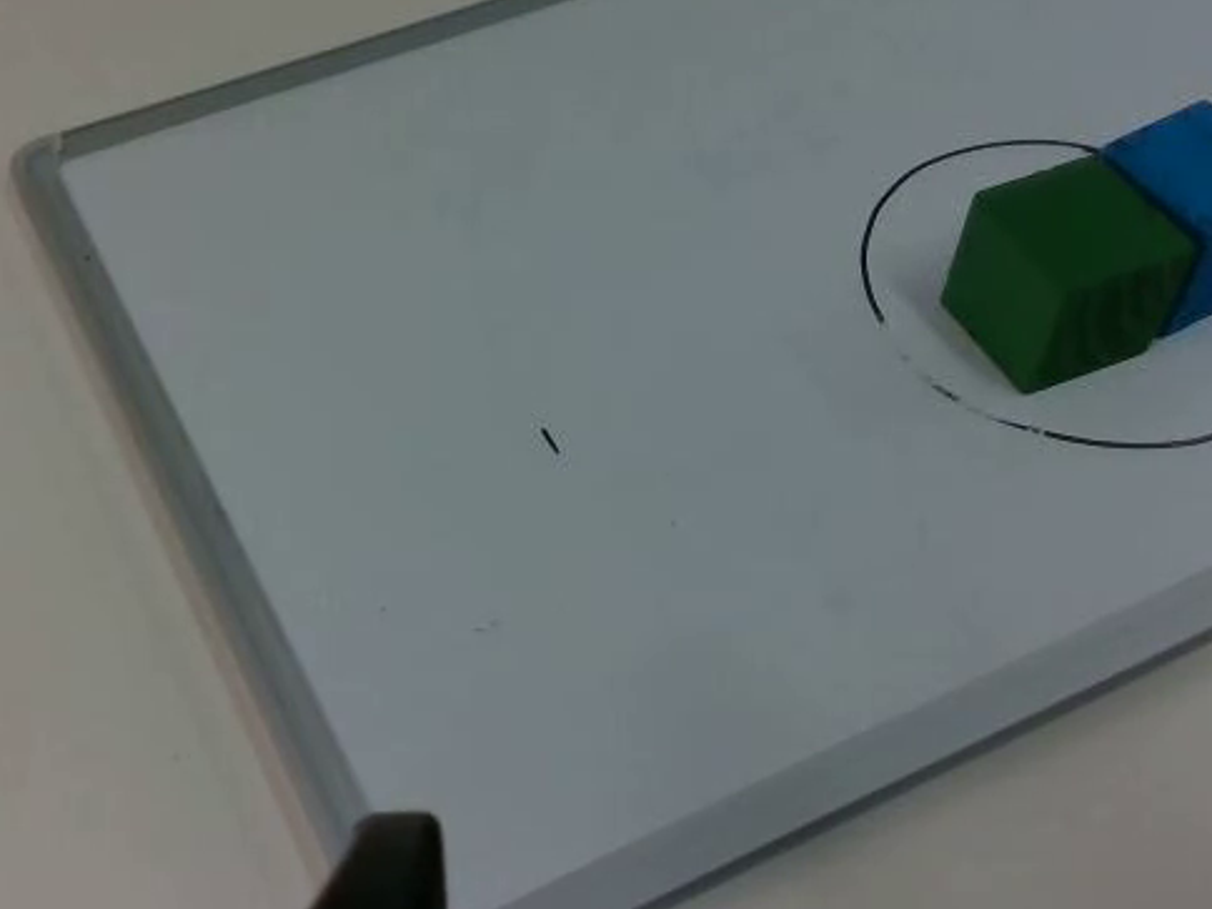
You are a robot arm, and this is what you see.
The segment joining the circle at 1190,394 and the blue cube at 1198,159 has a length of 0.076 m.
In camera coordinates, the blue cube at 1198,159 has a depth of 0.500 m.
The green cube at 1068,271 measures 0.076 m across.
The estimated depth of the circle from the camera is 0.504 m.
